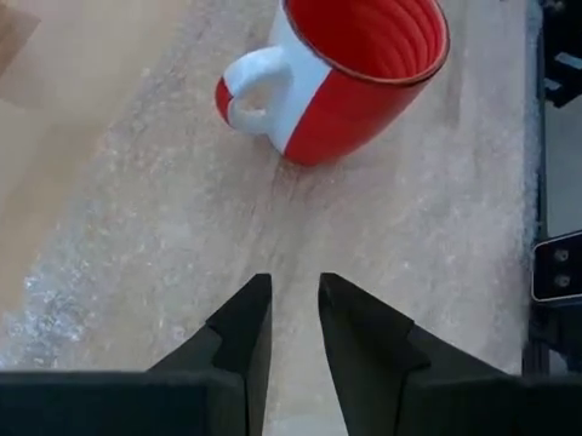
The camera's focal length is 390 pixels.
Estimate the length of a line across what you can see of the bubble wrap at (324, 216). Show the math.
Actual size ≈ 34.7 cm
Endpoints: (64, 214), (534, 218)
Size in pixels = √((534 - 64)² + (218 - 214)²) = 470 px
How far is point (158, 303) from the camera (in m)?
0.232
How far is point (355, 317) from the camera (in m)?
0.077
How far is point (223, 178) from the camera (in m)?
0.268
